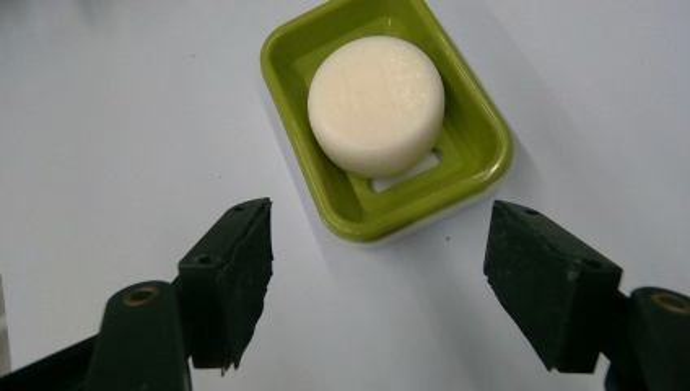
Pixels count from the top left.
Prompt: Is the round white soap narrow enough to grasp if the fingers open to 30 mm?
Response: No.

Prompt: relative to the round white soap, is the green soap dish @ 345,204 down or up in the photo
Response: Down.

